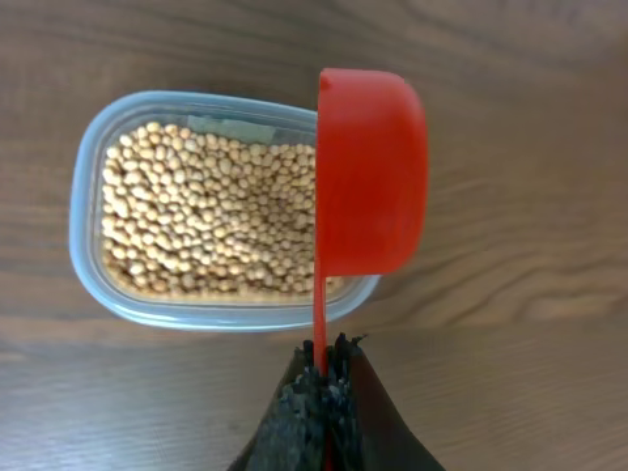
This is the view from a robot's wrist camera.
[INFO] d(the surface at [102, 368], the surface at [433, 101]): 31.7 centimetres.
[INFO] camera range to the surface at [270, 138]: 24.4 centimetres.
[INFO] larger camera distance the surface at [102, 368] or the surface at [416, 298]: The surface at [416, 298].
